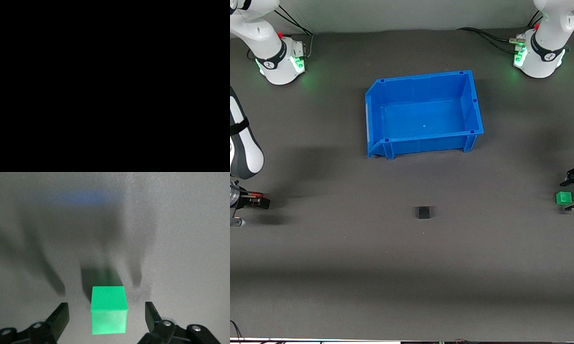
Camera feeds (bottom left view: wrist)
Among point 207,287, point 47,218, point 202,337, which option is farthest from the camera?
point 207,287

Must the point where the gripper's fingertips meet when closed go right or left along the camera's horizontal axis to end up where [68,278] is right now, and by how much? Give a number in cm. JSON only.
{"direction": "left", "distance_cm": 3.9}

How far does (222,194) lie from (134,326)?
0.17m

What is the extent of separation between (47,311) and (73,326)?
40mm

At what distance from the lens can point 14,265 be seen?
0.13 m

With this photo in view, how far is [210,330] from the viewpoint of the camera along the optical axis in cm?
20.9

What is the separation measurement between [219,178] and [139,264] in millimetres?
97

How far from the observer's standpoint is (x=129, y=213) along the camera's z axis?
0.384ft

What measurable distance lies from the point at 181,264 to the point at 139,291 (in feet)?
0.18

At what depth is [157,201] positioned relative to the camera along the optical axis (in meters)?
0.11

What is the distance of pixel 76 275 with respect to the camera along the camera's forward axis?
14.2cm

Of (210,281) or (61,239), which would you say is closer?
(61,239)

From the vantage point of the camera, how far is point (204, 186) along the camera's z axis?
0.367 ft

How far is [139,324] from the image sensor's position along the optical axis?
0.616 ft

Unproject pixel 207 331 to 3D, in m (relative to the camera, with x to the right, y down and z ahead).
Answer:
(0.063, 0.050, 0.096)

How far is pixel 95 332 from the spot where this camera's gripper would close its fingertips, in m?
0.03

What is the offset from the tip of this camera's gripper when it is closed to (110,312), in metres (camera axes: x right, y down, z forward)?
(0.005, -0.014, -0.039)

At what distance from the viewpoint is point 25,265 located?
13.2 cm

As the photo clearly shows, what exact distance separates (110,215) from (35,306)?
0.13 m

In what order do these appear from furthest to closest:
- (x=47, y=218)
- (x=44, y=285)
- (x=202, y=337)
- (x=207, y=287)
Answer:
(x=207, y=287), (x=44, y=285), (x=47, y=218), (x=202, y=337)

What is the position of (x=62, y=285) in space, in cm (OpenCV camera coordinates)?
(-5.6, 2.7, 14.6)

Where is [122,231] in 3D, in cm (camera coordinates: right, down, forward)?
(0.6, -2.5, 12.4)

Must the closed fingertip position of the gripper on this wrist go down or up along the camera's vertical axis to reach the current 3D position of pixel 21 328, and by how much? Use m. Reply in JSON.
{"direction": "down", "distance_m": 0.024}

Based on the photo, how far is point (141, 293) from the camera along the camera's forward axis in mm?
161

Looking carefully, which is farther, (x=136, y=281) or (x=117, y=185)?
(x=136, y=281)

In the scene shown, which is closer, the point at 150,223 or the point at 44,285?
the point at 150,223

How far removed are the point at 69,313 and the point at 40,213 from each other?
11.7 centimetres
